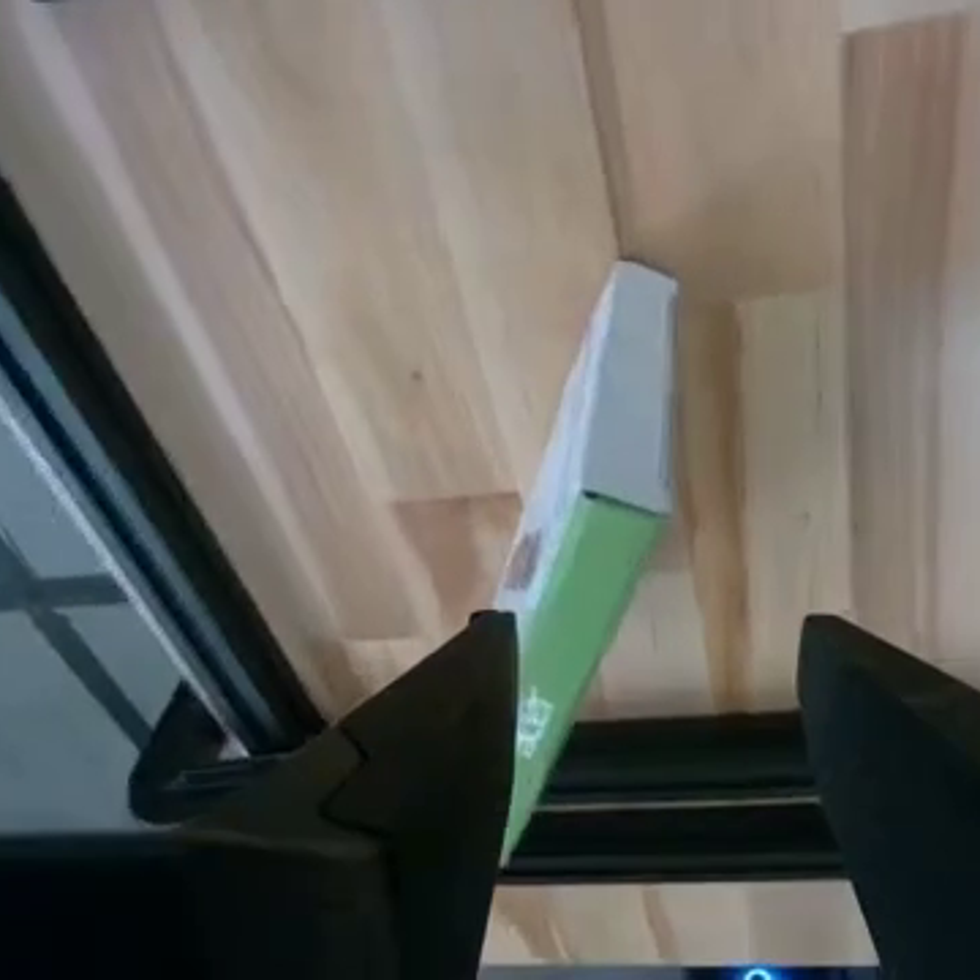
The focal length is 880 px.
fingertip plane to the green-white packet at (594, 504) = 2.5 cm.
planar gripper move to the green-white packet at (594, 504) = 0.8 cm left, 1.0 cm up.
